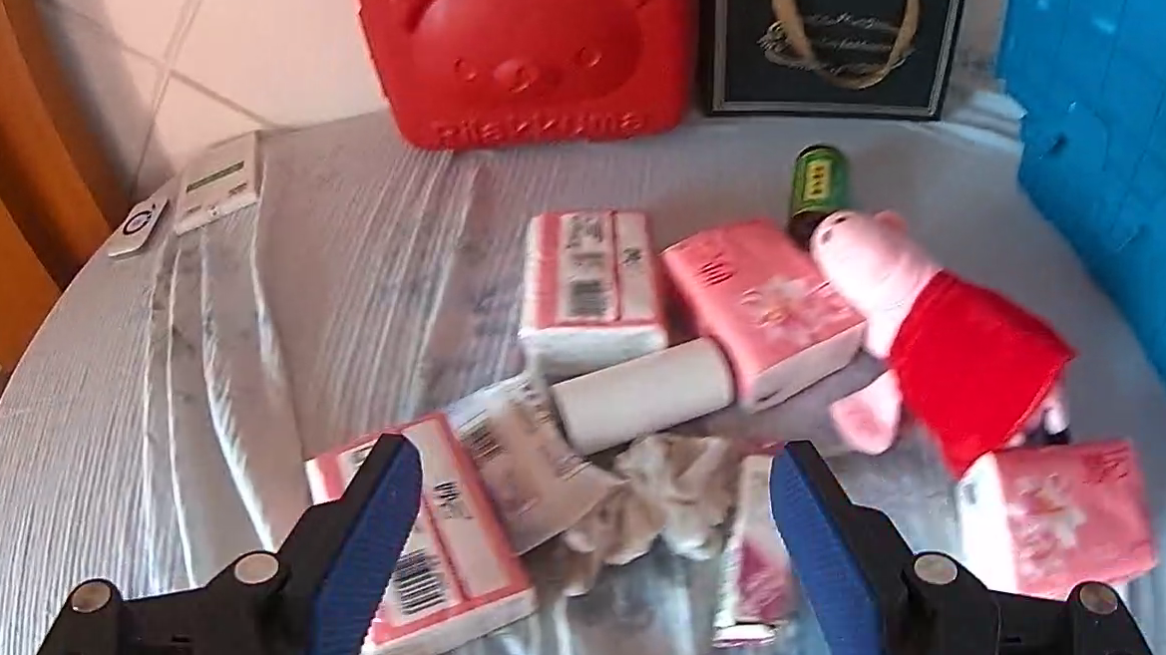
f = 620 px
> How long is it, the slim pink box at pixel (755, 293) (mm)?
118 millimeters
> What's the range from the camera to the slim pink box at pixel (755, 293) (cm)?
36.4 centimeters
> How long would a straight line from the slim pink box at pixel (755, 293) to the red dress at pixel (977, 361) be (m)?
0.141 meters
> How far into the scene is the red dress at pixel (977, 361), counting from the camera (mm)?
282 millimeters
